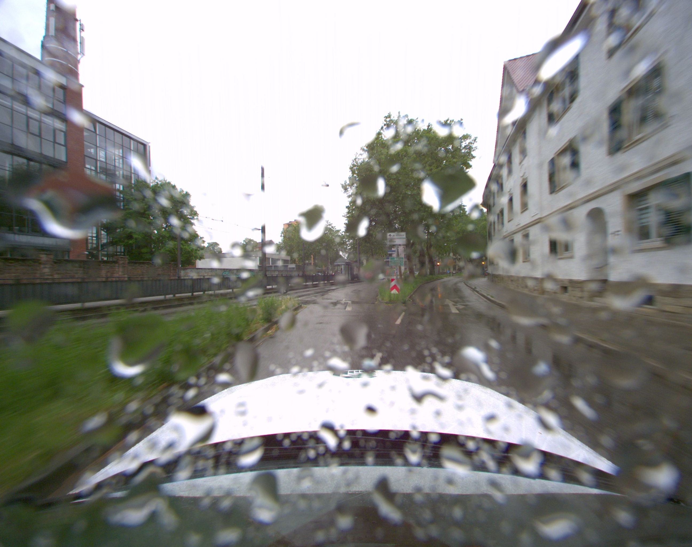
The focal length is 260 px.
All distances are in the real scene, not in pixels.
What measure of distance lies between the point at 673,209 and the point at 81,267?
26.3m

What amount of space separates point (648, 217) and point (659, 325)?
3.10 meters

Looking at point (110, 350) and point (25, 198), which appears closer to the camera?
point (110, 350)

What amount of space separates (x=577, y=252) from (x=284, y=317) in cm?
1127

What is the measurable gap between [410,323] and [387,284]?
232 centimetres

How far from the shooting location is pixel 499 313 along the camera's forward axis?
920 cm

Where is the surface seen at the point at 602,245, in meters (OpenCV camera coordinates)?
(9.13, -0.96, 9.38)

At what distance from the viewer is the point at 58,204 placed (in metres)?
20.7

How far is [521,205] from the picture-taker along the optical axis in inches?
629

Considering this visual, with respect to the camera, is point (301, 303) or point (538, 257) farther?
point (538, 257)

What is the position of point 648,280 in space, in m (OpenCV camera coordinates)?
(7.89, 0.23, 6.87)

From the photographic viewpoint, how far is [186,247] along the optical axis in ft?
92.5

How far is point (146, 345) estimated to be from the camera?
13.4 ft

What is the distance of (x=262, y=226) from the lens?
62.5ft

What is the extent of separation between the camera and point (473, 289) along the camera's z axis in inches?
770

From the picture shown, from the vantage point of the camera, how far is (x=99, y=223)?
26.8 meters

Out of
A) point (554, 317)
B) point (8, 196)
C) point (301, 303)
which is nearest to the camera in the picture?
point (554, 317)

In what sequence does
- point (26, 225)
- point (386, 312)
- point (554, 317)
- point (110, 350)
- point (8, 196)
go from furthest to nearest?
point (26, 225) → point (8, 196) → point (386, 312) → point (554, 317) → point (110, 350)

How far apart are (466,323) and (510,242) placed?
14172mm

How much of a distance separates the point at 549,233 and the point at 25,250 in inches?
1340

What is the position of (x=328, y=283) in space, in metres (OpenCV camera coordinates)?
(-2.56, 1.32, 29.82)

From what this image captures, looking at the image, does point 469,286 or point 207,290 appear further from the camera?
point 469,286

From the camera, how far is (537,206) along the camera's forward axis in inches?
533
